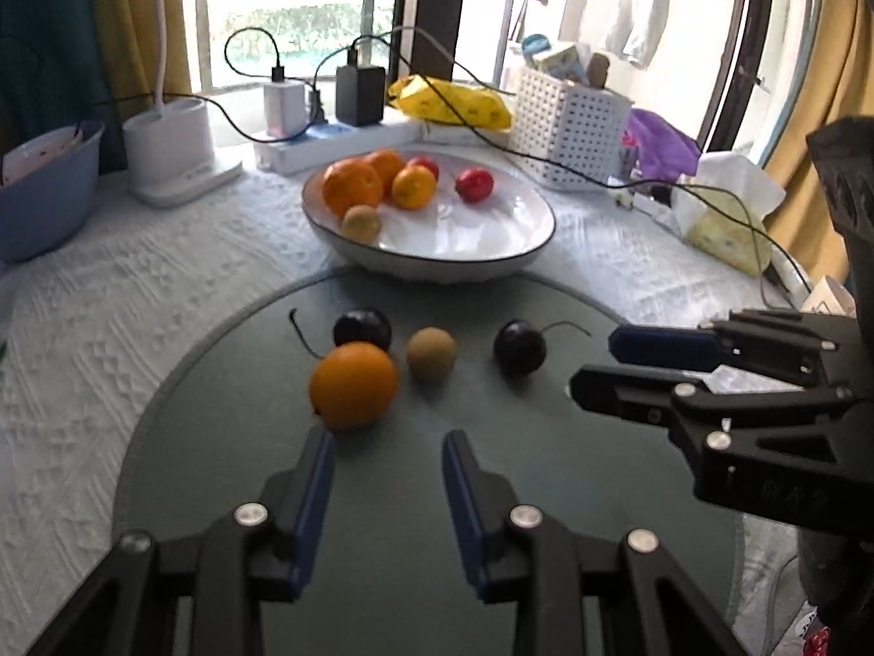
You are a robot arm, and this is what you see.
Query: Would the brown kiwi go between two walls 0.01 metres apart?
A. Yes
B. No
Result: B
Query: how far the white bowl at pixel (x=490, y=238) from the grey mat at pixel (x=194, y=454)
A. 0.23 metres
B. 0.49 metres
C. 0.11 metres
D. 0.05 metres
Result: A
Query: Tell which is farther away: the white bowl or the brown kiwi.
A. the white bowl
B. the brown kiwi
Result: A
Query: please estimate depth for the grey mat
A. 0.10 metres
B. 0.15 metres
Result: B
